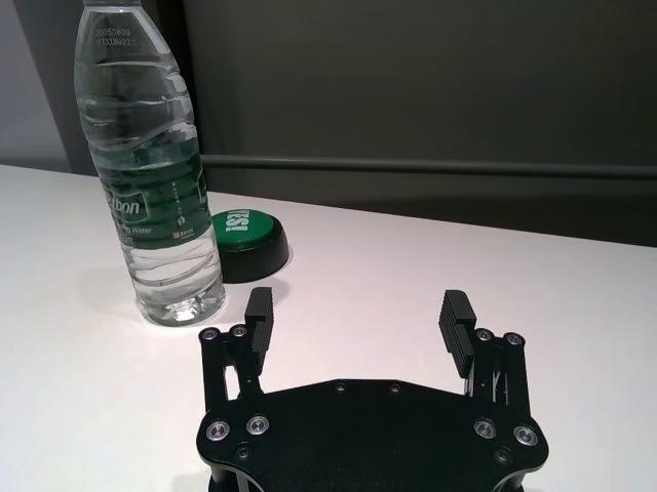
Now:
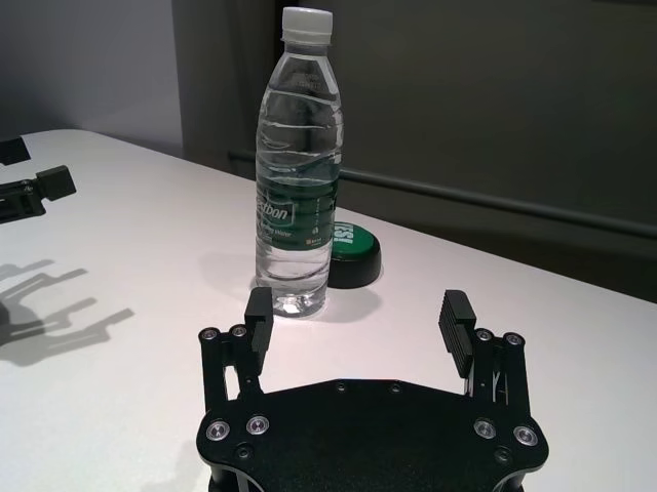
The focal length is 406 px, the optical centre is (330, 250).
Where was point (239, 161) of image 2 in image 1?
hidden
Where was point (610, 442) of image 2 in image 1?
[542, 391]
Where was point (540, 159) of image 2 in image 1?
[457, 116]
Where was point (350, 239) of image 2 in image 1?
[245, 226]
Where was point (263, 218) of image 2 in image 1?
[117, 218]
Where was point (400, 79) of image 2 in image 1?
[302, 56]
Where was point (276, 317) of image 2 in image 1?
[166, 328]
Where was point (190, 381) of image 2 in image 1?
[51, 428]
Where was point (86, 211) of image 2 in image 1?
out of view
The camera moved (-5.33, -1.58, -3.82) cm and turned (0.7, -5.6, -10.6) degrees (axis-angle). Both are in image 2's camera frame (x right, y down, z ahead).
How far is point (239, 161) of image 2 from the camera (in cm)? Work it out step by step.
Same point in image 1: hidden, so can't triangulate
Estimated depth ≈ 85.8 cm
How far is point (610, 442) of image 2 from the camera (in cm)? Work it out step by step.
Same point in image 1: (542, 391)
Lens distortion: small
Corrected for the turn = (542, 391) rotated by (-0.7, 5.6, 10.6) degrees = (564, 447)
Disparity in x = 564 - 610 = -46 px
Pixels from centre = 564 - 330 = 234 px
Depth = (focal length * move right - pixels from centre * move ahead) / disparity = (406 * (-5.33) - 234 * (-3.82)) / (-46) = (-2163.98 - (-893.88)) / (-46) = -1270.1 / (-46) = 27.6 cm
